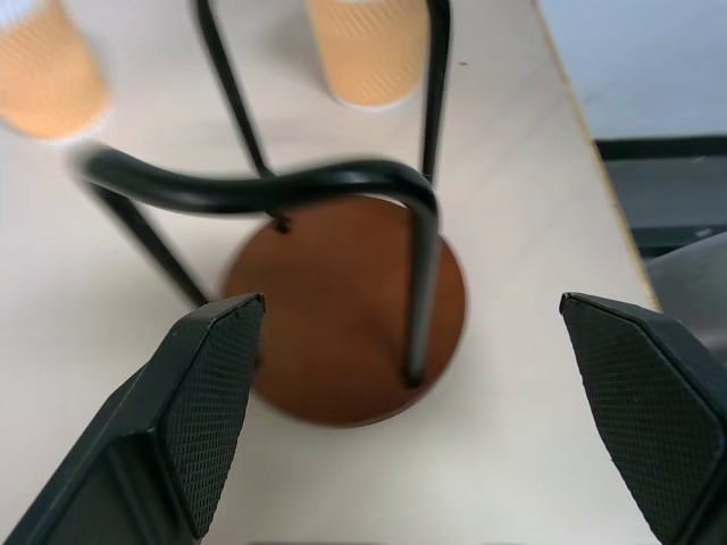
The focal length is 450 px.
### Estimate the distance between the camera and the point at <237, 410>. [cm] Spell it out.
Nine centimetres

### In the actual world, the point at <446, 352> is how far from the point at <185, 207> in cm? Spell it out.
Thirteen centimetres

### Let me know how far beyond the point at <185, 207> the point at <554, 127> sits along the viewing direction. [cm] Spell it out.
Eighteen centimetres

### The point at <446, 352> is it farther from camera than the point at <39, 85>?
No

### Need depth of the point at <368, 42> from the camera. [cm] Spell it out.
Twenty-two centimetres

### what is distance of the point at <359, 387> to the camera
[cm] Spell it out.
Seventeen centimetres

